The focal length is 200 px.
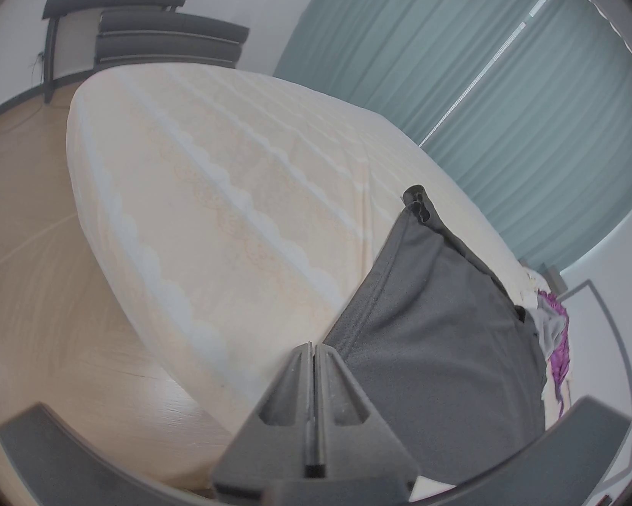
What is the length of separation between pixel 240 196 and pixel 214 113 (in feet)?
0.463

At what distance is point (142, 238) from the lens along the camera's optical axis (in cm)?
9.1

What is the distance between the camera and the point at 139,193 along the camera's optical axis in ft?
0.325

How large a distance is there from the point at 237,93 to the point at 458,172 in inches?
64.03

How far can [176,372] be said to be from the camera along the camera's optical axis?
0.076m

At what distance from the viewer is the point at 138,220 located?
3.65 inches

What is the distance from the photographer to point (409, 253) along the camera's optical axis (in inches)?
7.58

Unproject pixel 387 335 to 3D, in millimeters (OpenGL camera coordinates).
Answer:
(49, -57, -127)

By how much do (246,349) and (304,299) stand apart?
0.045 m

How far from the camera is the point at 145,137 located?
0.390 ft

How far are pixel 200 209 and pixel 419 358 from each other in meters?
0.185

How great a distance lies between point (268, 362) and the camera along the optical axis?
0.092 metres

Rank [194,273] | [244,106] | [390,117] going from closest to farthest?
1. [194,273]
2. [244,106]
3. [390,117]

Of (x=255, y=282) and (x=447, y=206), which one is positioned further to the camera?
(x=447, y=206)

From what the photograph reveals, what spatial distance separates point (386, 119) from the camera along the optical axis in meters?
1.066

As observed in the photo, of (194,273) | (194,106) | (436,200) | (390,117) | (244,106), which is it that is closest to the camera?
(194,273)

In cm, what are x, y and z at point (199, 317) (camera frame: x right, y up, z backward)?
(-5.9, -3.3, -8.9)

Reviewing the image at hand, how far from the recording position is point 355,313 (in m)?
0.124

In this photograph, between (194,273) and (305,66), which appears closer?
(194,273)

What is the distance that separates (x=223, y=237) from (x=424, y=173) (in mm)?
631

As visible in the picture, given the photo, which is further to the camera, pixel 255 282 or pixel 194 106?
pixel 194 106

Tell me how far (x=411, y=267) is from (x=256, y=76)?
0.516 meters

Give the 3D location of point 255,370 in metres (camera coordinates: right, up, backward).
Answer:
(-0.030, -0.059, -0.088)
